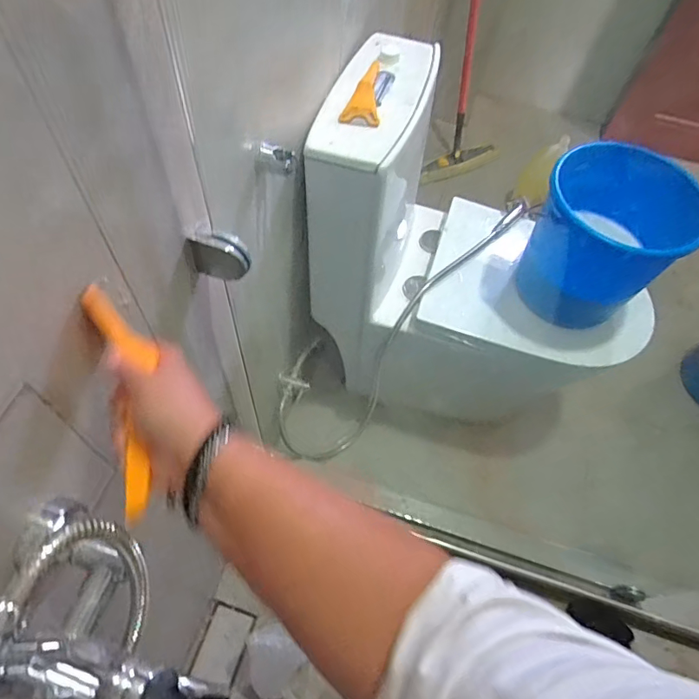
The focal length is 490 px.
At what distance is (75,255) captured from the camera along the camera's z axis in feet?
1.106

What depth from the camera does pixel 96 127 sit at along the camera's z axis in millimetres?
322

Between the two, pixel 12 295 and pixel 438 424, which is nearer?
pixel 12 295

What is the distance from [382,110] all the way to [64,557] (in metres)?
0.723

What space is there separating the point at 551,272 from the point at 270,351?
539mm

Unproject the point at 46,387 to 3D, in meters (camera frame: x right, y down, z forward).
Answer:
(-0.215, 0.027, 0.349)

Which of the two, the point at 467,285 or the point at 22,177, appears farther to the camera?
the point at 467,285

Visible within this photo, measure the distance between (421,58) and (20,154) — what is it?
73.4 cm

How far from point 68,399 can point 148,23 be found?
0.910 ft

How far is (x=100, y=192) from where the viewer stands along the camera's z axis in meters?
0.345

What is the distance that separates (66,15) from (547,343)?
0.850m

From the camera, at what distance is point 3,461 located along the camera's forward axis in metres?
0.329

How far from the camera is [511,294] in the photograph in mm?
954

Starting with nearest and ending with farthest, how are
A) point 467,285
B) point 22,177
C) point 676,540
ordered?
point 22,177 < point 467,285 < point 676,540

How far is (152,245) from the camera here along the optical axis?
0.432 metres

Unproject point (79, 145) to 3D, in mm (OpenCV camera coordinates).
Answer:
(-172, -130, 312)

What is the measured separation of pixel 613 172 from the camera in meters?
0.879

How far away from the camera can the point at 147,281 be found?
1.450 feet

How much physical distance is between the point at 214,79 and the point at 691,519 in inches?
49.99

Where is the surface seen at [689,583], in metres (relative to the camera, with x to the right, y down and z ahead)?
(0.747, 0.513, 1.078)

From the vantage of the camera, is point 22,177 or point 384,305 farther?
point 384,305

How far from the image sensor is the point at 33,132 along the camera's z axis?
0.276m

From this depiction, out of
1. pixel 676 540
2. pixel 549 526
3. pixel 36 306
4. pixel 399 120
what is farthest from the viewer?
pixel 549 526
